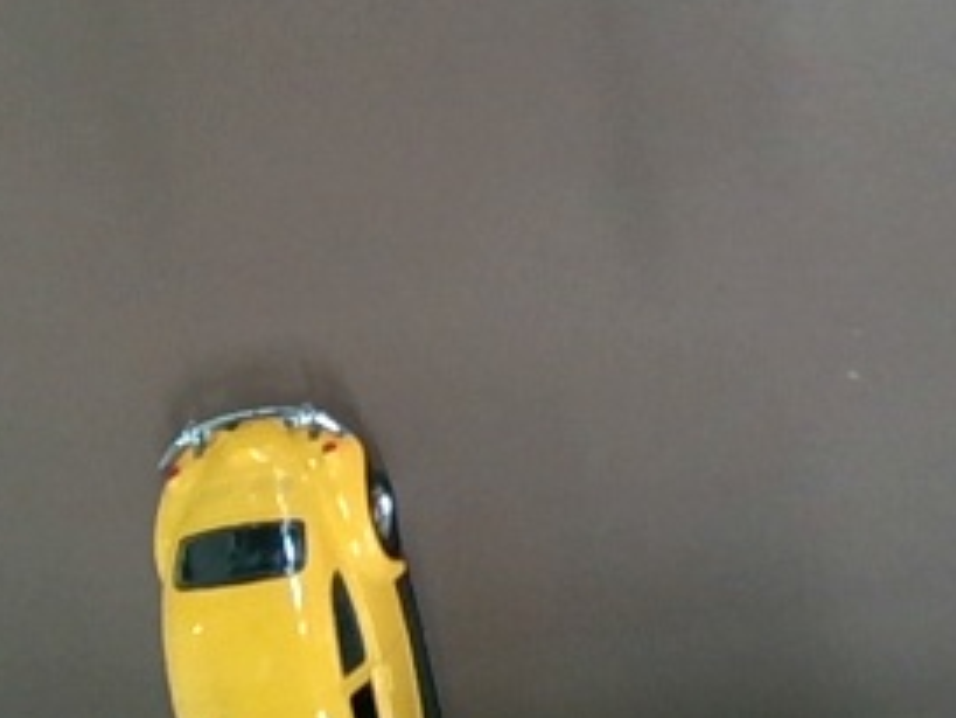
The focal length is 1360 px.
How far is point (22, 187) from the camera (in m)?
0.28
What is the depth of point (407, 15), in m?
0.26
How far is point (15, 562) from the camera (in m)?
0.29
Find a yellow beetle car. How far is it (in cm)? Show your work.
Pixel: (299, 670)
Edge pixels: (174, 698), (420, 643)
Span in the image = √((420 - 174)² + (698 - 643)²) = 252 px
Actual span ≈ 4.9 cm
Depth = focal length · actual span / span in the image = 1360 · 4.9 / 252 = 26.4 cm
